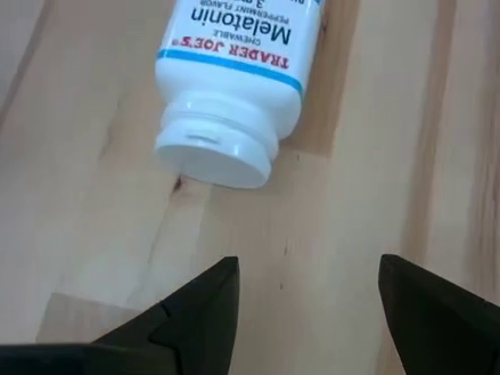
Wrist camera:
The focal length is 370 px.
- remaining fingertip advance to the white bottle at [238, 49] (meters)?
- About 0.026 m.
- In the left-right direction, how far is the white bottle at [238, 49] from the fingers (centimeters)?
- That's 2.2 cm left.
